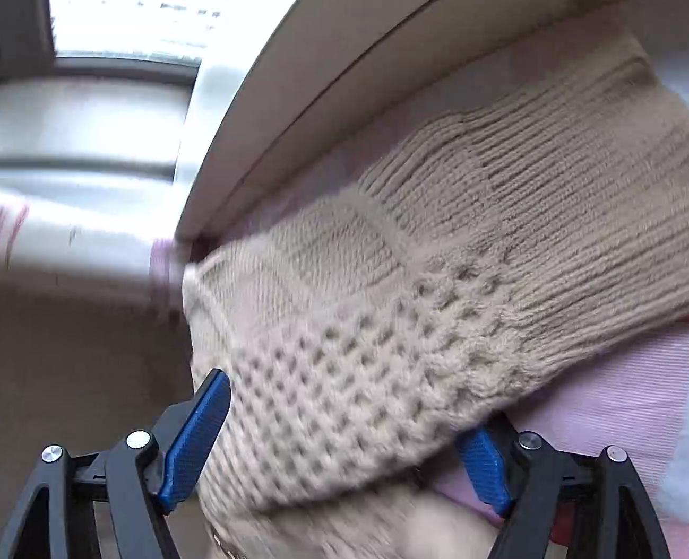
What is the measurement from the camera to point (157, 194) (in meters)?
0.54

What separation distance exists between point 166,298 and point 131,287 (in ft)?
0.19

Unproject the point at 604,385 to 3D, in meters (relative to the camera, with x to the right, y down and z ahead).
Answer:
(0.075, 0.029, 0.069)

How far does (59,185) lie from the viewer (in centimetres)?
43.0

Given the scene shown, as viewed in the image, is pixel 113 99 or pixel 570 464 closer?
pixel 570 464

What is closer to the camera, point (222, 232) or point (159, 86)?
point (222, 232)

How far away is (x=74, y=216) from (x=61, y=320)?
0.75 meters

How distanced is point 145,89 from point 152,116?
0.09 m

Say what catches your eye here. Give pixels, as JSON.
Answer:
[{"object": "sleeve", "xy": [464, 280]}]

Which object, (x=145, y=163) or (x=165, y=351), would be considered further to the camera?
(x=165, y=351)

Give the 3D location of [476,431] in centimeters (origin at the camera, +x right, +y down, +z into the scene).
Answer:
(4.0, 4.5, 8.5)

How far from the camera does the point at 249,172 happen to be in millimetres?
229

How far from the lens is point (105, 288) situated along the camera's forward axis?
38.3 centimetres

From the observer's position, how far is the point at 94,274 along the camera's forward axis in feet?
1.18

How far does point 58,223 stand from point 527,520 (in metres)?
0.52

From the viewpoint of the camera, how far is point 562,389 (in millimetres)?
81

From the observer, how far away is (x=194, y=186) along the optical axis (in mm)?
255

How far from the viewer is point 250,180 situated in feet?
0.80
